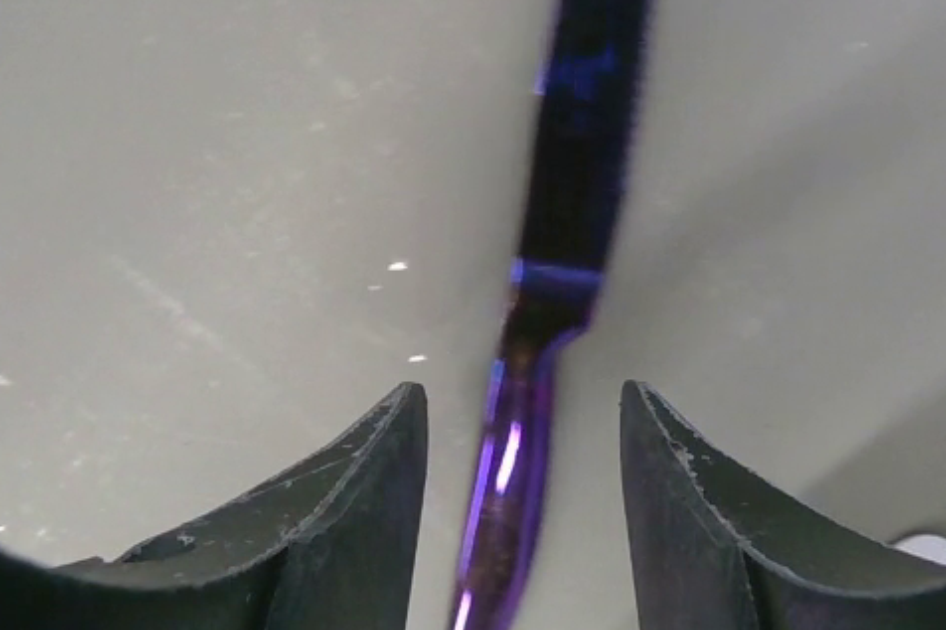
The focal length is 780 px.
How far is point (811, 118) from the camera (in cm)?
15.1
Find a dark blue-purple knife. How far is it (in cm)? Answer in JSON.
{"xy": [589, 82], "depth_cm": 14.8}
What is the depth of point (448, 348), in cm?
16.8
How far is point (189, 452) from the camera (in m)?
0.176
